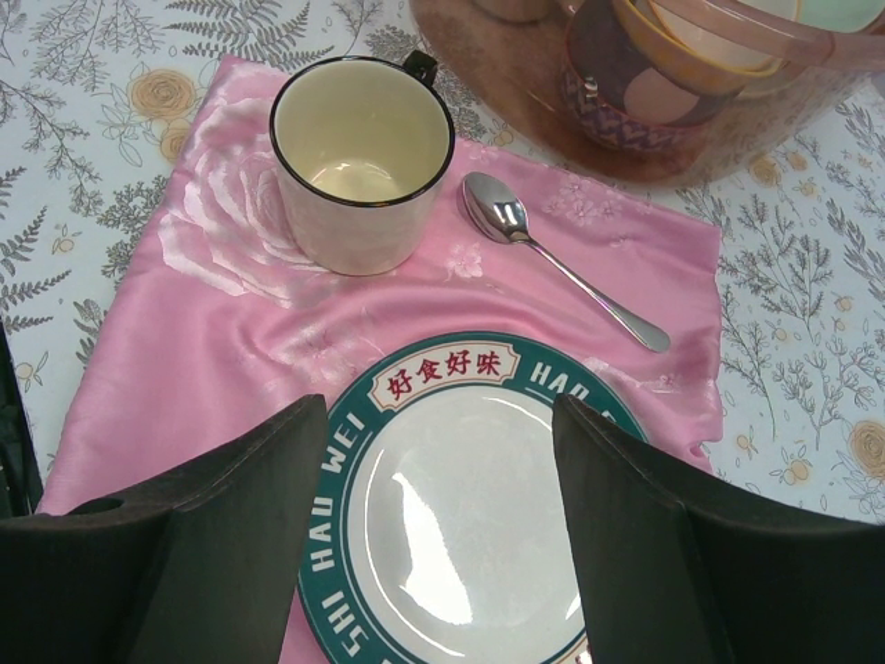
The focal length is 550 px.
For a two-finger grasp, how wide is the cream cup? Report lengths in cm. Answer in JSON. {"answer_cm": 8.4}
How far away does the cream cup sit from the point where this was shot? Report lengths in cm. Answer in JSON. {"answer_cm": 30.9}
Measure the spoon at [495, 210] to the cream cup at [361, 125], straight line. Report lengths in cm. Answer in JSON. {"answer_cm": 9.6}
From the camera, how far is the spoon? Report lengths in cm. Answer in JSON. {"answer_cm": 34.3}
